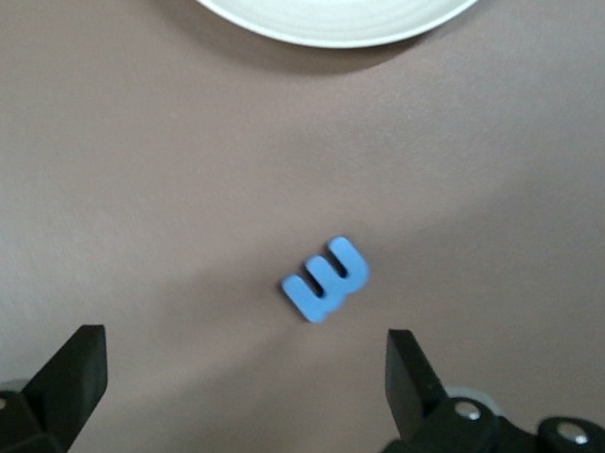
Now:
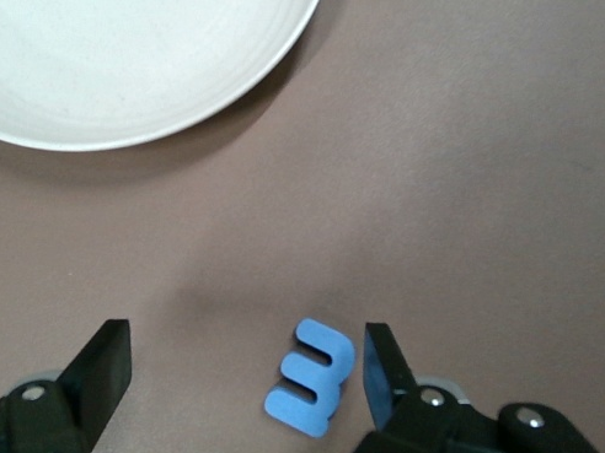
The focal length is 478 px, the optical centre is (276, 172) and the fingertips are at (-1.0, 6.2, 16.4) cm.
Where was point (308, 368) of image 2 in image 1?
[328, 273]
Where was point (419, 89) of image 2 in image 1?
[513, 106]
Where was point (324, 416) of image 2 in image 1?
[324, 311]
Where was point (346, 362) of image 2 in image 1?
[358, 281]
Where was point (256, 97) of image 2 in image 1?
[385, 47]
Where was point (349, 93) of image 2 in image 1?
[458, 81]
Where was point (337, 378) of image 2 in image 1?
[347, 290]
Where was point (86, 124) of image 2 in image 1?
out of view
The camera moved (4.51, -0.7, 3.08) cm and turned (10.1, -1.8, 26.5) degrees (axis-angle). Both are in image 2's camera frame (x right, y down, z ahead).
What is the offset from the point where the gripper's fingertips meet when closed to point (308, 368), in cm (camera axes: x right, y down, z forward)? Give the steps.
In image 1: (328, 273)
Lens distortion: small
Without the rotation = (328, 273) rotated by (-10.1, 1.8, -26.5) degrees = (407, 323)
Disparity in x = 407 - 308 = 99 px
Pixels from centre = 407 - 276 = 131 px
Depth = (focal length * move right - pixels from centre * move ahead) / disparity = (478 * 4.51 - 131 * 3.08) / 99 = (2155.78 - 403.48) / 99 = 1752.3 / 99 = 17.7 cm
Right of the camera = (x - centre x) * depth / focal length = (308 - 276) * 17.7 / 478 = 1.2 cm
Down from the camera = (y - centre y) * depth / focal length = (368 - 172) * 17.7 / 478 = 7.3 cm
Offset = (right, down, depth) - fingertips = (1.2, 7.3, 17.7) - (-1.0, 6.2, 16.4) = (2.2, 1.1, 1.3) cm
Is that point where the fingertips would close? maybe
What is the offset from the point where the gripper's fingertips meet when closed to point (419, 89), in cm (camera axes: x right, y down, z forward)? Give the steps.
In image 1: (513, 106)
Lens distortion: small
Without the rotation = (513, 106) rotated by (-10.1, 1.8, -26.5) degrees = (490, 87)
Disparity in x = 490 - 419 = 71 px
Pixels from centre = 490 - 276 = 214 px
Depth = (focal length * move right - pixels from centre * move ahead) / disparity = (478 * 4.51 - 214 * 3.08) / 71 = (2155.78 - 659.12) / 71 = 1496.66 / 71 = 21.1 cm
Right of the camera = (x - centre x) * depth / focal length = (419 - 276) * 21.1 / 478 = 6.3 cm
Down from the camera = (y - centre y) * depth / focal length = (89 - 172) * 21.1 / 478 = -3.7 cm
Offset = (right, down, depth) - fingertips = (6.3, -3.7, 21.1) - (-1.0, 6.2, 16.4) = (7.3, -9.9, 4.7) cm
Is that point where the fingertips would close? no
